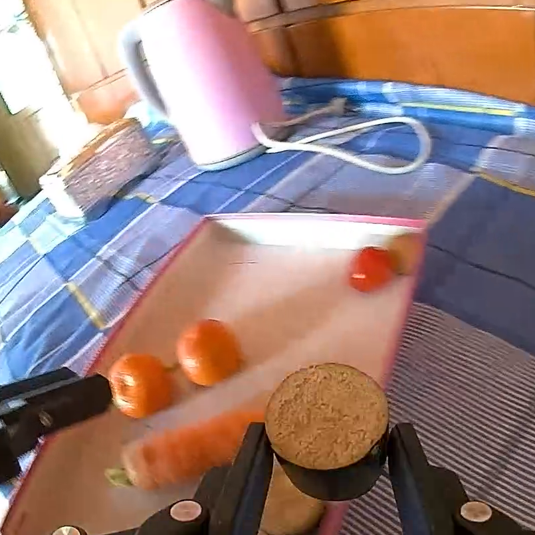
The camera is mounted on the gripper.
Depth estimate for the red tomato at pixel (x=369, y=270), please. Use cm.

Roughly 26.0 centimeters.

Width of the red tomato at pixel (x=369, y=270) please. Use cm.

Roughly 2.7 centimeters.

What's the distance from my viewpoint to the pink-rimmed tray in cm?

Roughly 30.8 centimeters.

